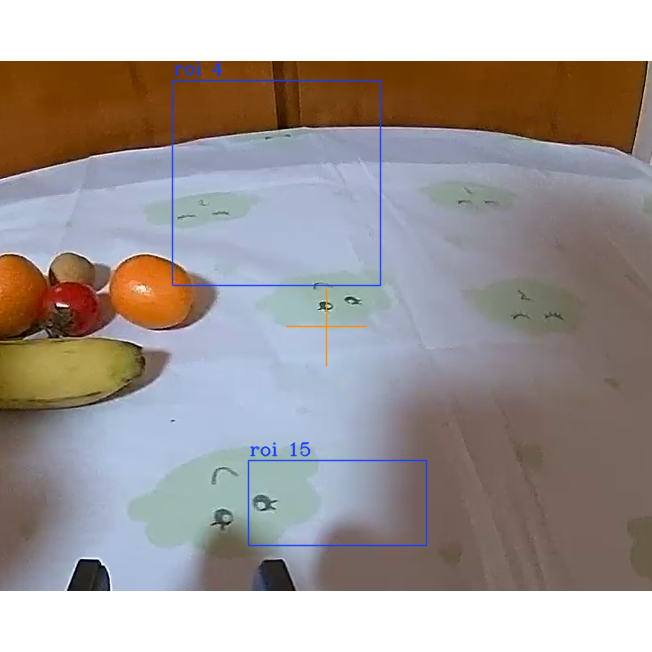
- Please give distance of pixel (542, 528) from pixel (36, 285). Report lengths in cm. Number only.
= 24
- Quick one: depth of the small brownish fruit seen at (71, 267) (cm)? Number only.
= 26
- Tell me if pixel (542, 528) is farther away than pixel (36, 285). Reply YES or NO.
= NO
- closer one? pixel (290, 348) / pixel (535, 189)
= pixel (290, 348)
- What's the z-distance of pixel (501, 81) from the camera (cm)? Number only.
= 46
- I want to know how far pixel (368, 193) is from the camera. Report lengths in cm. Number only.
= 36
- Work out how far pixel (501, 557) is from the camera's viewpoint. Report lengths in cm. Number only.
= 17
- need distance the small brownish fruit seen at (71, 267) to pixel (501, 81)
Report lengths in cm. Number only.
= 41
